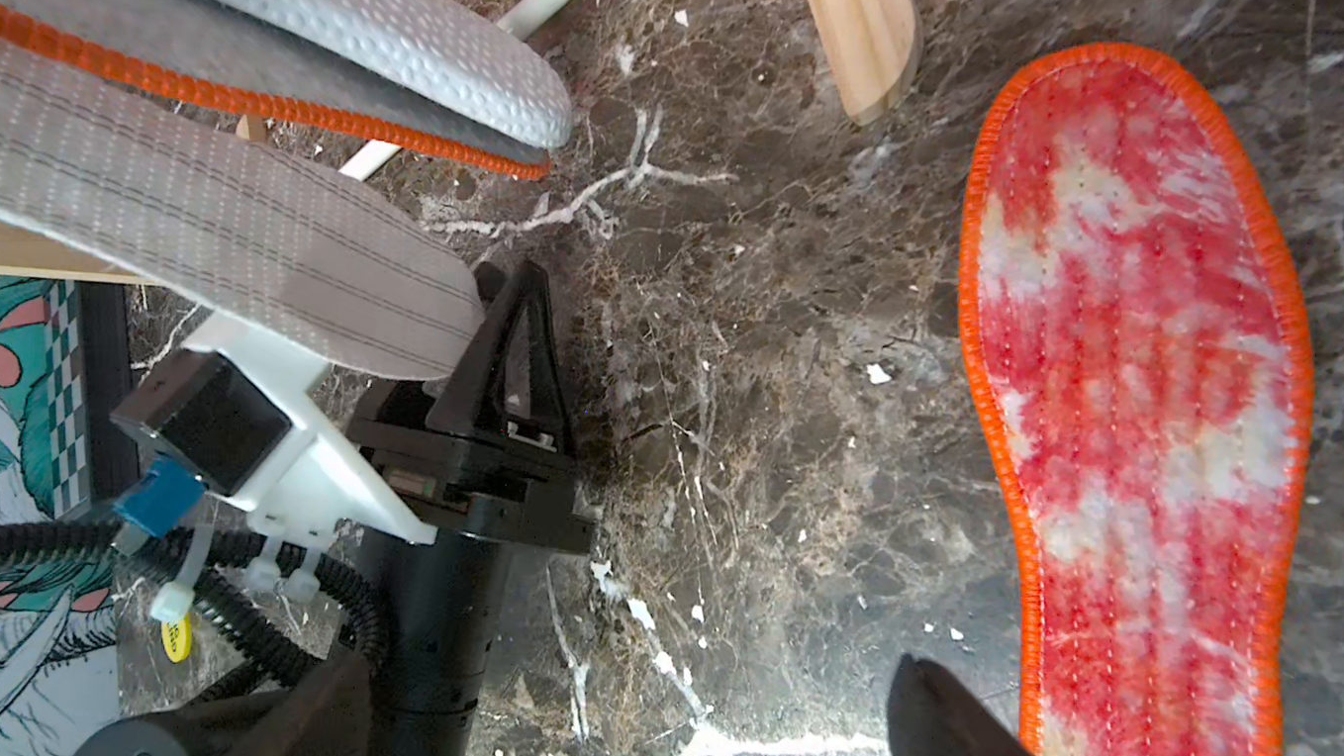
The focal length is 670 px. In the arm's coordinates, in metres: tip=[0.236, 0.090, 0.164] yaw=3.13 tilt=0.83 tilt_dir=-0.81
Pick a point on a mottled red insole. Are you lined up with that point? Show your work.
Mottled red insole: pixel (1134, 323)
Where the gripper would land if it went straight down: (913, 516)
Offset right in the image ≈ 0.061 m
Offset up in the image ≈ 0.056 m
Image right, in the arm's axes = (cos(yaw), sin(yaw)) = (cos(3.13), sin(3.13)) = (-1.000, 0.012)
Image up, in the arm's axes = (-sin(yaw), cos(yaw)) = (-0.012, -1.000)
Move = offset right × image right + offset up × image up = 0.061 × (-1.000, 0.012) + 0.056 × (-0.012, -1.000) = (-0.062, -0.055) m
Goal = tip + move = (0.236, 0.090) + (-0.062, -0.055) = (0.174, 0.035) m
Distance to move = √((-0.062)² + (-0.055)²) = 0.083 m
Lined up (within 0.02 m)? 0.083 ≥ 0.02, so no
